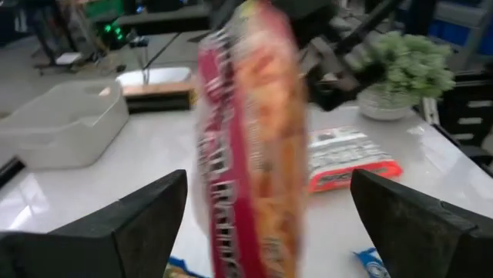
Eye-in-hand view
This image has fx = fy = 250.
fingertip plane to the white bin at (58, 131): 25.4 cm
planar end effector move to the packet at (252, 93): left 0.9 cm and up 4.2 cm
the white bin at (58, 131) horizontal side vs hand: left
